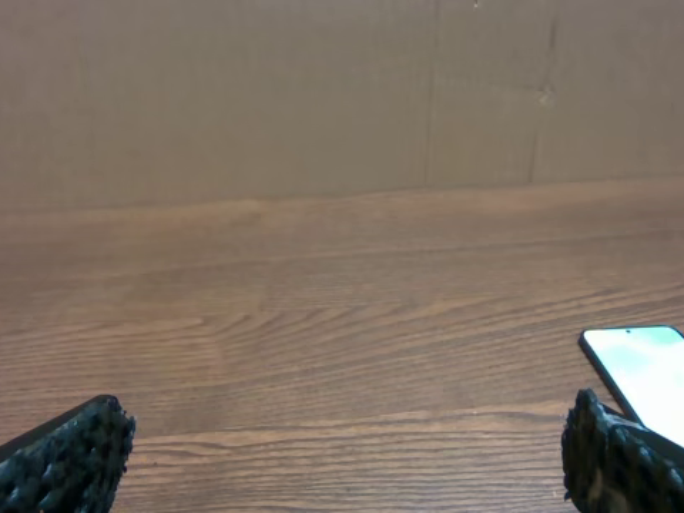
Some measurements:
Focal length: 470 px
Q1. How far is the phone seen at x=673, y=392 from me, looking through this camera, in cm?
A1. 30.2

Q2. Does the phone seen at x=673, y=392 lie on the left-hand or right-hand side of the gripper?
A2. right

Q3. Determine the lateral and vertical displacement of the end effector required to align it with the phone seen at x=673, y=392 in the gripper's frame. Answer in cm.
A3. 21.1 right and 14.0 down

